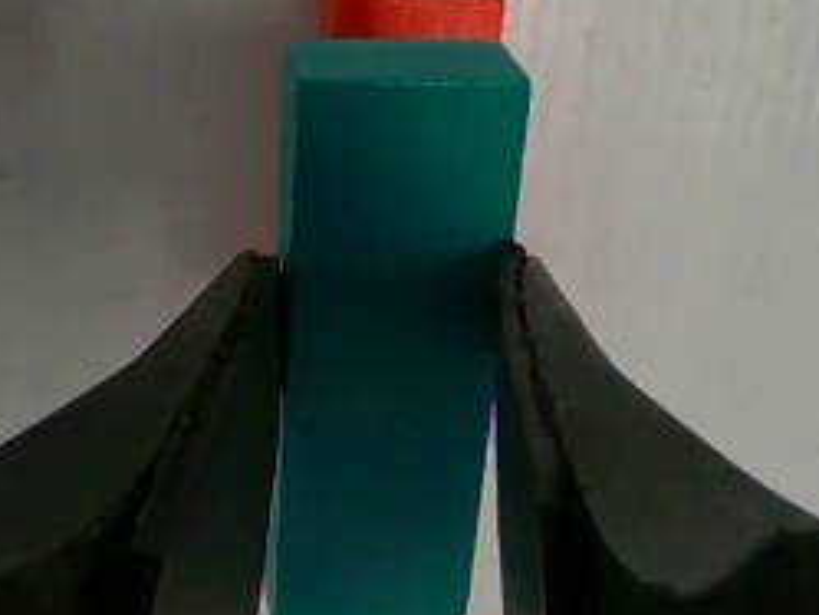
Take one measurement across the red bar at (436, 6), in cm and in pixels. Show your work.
True span ≈ 2.7 cm
Endpoints: (320, 4), (504, 8)
Span in the image = √((504 - 320)² + (8 - 4)²) = 184 px
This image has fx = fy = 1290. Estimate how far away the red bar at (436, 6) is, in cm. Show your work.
Depth = focal length · true span / span in the image = 1290 · 2.7 / 184 = 18.9 cm
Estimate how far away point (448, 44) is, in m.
0.14
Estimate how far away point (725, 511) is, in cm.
7.8
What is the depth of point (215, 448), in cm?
9.6
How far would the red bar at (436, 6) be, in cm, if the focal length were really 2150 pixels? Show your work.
Depth = focal length · true span / span in the image = 2150 · 2.7 / 184 = 31.5 cm
